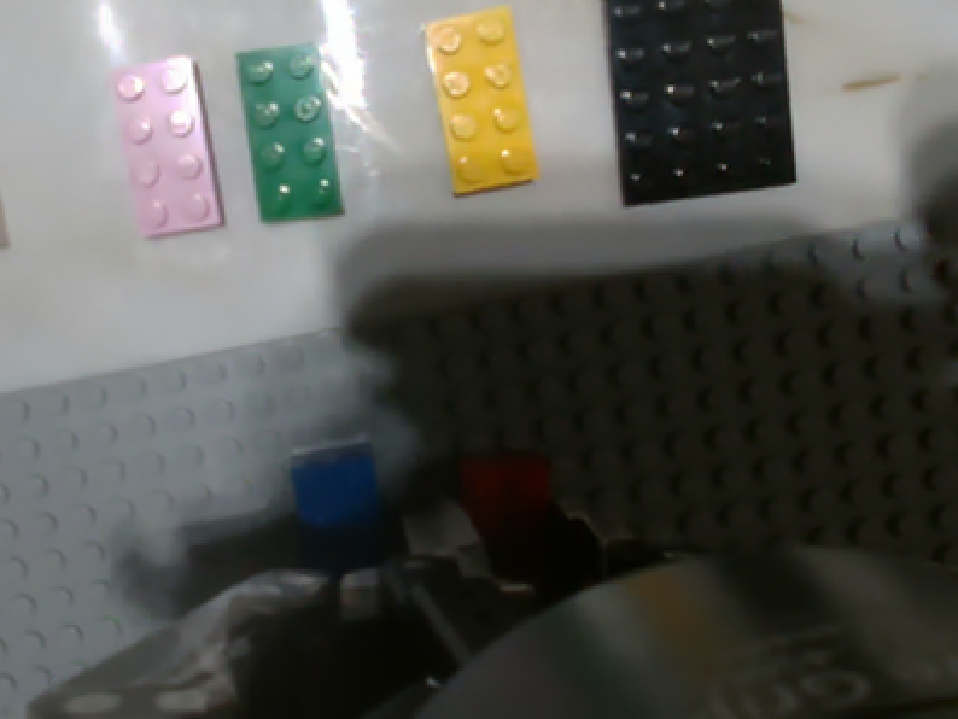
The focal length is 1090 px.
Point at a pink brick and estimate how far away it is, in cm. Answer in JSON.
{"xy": [165, 136], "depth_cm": 20.4}
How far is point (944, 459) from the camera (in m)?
0.213
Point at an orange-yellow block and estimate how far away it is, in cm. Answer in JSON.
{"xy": [471, 42], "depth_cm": 20.2}
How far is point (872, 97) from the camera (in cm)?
20.6
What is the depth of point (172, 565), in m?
0.220
